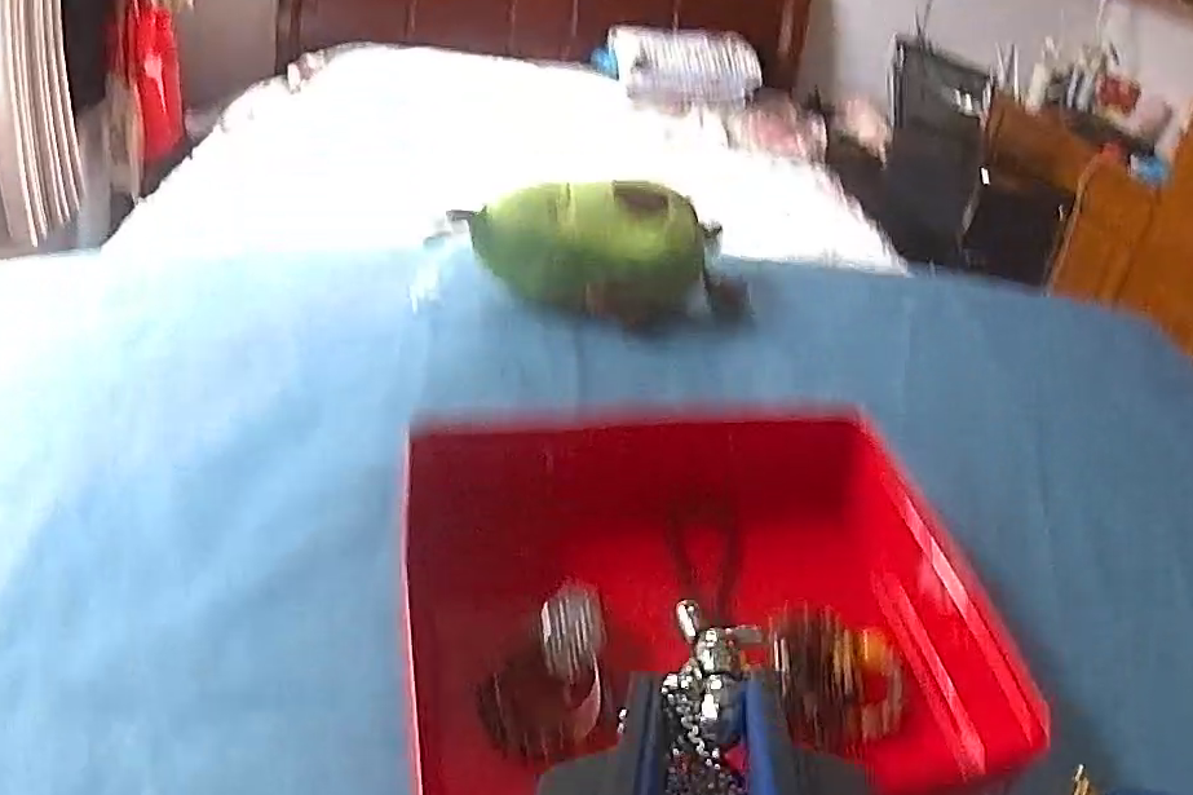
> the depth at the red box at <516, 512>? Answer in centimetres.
42.0cm
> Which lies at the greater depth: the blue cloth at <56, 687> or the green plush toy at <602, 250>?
The green plush toy
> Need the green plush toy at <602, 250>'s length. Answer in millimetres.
179mm
